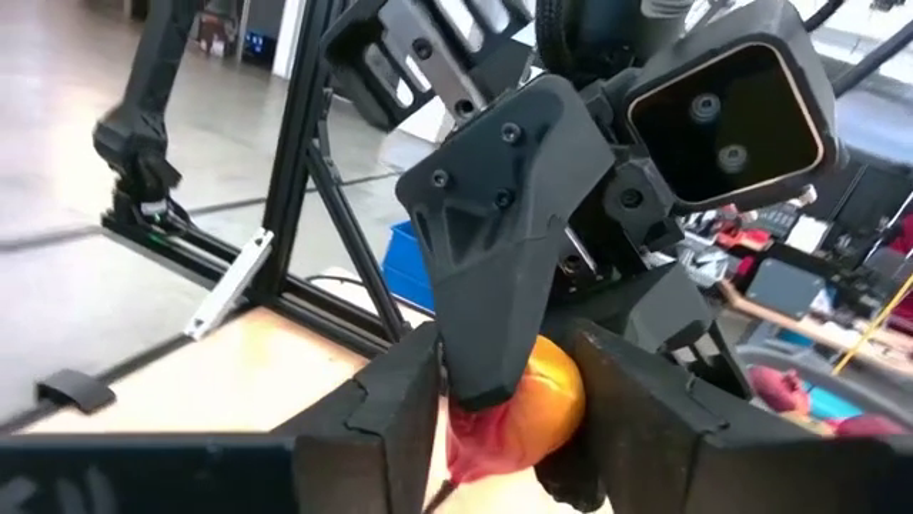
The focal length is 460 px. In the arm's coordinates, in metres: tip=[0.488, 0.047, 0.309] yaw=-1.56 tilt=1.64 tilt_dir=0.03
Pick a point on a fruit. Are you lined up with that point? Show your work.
Fruit: at (521, 411)
Where the gripper would land if lowered vertically: (502, 335)
Error right in the picture ≈ 0.003 m
Error up in the picture ≈ -0.024 m
Picture right, in the arm's axes = (cos(yaw), sin(yaw)) = (cos(-1.56), sin(-1.56)) = (0.011, -1.000)
Picture up, in the arm's axes = (-sin(yaw), cos(yaw)) = (1.000, 0.011)
Move = error right · picture right + error up · picture up = 0.003 · (0.011, -1.000) + (-0.024) · (1.000, 0.011) = (-0.024, -0.003) m
New position = tip + move = (0.488, 0.047) + (-0.024, -0.003) = (0.464, 0.044) m
Length of the move = √((-0.024)² + (-0.003)²) = 0.024 m
Lined up (within 0.02 m)? 0.024 ≥ 0.02, so no
